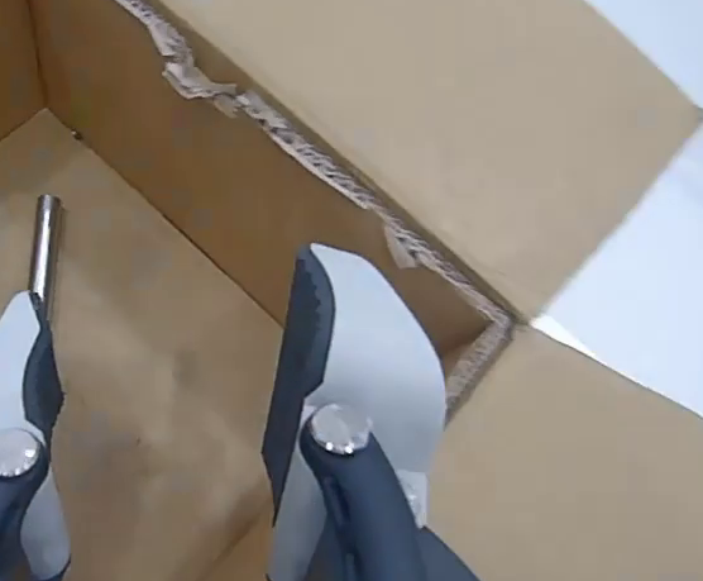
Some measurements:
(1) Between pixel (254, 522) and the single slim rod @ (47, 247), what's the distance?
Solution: Approximately 20 cm.
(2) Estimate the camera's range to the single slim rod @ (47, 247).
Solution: Somewhere near 35 cm.
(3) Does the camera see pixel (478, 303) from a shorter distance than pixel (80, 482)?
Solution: Yes
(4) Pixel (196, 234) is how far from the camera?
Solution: Around 38 cm.
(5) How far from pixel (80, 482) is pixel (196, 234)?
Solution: Approximately 16 cm.
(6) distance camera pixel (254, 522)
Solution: Approximately 35 cm.
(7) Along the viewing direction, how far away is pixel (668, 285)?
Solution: Depth: 135 cm.
